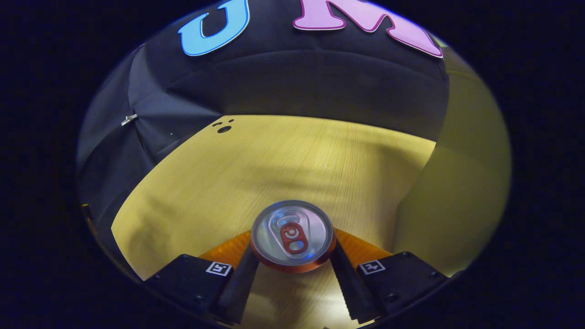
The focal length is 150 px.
camera-to-surface at (379, 141) distance: 33.8 centimeters
estimated depth of the surface at (269, 177): 28.4 centimeters
the surface at (354, 153) depth estimate: 31.4 centimeters
larger camera distance the surface at (263, 161) or the surface at (192, 220): the surface at (263, 161)
distance camera to the surface at (263, 266): 15.5 centimeters
camera depth of the surface at (229, 109): 53.9 centimeters
